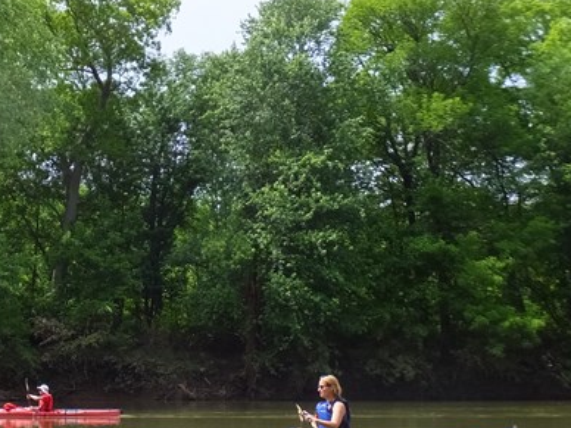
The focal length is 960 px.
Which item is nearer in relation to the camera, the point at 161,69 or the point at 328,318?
the point at 328,318

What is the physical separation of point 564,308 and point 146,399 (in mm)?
16151

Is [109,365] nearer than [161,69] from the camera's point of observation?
Yes

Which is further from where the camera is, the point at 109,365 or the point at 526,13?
the point at 526,13

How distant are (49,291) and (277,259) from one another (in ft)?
27.3

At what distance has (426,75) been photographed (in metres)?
36.4

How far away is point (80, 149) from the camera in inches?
1396

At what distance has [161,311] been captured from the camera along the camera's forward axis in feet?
121

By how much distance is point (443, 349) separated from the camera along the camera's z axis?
34212 millimetres

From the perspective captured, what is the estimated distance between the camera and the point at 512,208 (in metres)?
36.7

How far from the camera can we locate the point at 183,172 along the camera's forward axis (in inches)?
1457

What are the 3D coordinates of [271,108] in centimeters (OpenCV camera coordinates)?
(-48, -361, 3295)

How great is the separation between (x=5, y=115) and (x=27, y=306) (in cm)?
763

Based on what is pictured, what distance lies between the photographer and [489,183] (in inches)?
1428

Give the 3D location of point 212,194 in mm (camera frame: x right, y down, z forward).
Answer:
(-2570, -675, 33907)

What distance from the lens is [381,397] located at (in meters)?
32.8

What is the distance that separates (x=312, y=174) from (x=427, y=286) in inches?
236

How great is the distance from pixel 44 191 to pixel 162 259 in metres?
5.18

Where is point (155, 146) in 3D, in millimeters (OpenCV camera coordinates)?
(-4997, -2599, 36822)

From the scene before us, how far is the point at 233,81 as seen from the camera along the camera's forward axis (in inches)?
1327

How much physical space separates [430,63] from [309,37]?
4.89 meters
